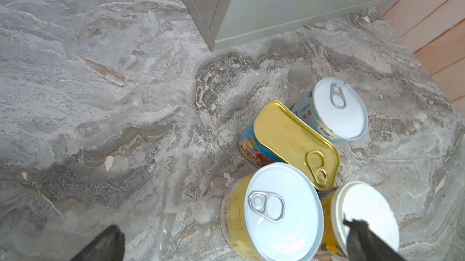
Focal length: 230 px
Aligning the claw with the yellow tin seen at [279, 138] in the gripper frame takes 5 centimeters right and 5 centimeters down.
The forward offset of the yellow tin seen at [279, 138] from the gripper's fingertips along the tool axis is 13 centimeters.
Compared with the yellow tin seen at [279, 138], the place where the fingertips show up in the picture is lower.
